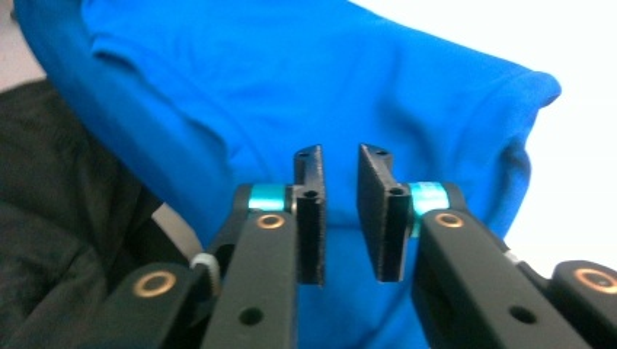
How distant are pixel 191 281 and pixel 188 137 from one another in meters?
0.114

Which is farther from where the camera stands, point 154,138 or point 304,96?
point 304,96

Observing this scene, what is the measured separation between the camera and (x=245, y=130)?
0.526ft

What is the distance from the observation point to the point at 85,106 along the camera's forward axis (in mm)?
191

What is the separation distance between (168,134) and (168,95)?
0.023 meters

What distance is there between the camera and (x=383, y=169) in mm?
93

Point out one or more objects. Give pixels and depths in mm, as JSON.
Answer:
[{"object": "blue cloth", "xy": [291, 71], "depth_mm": 193}]

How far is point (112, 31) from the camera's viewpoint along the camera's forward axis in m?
0.185

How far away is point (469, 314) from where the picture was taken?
0.170 feet

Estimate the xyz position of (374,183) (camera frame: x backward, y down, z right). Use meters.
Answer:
(-0.092, 0.003, 0.020)

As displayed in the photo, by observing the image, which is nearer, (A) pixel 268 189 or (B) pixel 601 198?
(A) pixel 268 189

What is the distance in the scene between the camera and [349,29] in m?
0.210

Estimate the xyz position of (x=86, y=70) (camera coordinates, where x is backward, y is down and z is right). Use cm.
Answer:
(-18.4, -6.1, -12.9)

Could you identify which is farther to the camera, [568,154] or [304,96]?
[568,154]

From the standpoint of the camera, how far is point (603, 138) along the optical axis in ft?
0.701

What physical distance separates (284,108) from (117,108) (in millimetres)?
94

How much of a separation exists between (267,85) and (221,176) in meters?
0.068

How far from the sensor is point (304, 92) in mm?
186
